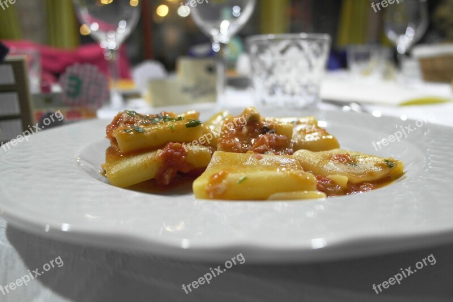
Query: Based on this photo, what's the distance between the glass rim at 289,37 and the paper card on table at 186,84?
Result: Roughly 0.124 m
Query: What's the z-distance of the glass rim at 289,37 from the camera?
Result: Roughly 0.557 m
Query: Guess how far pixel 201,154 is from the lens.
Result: Roughly 0.372 m
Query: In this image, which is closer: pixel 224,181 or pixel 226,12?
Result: Pixel 224,181
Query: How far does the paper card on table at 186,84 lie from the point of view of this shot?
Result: Roughly 0.606 m
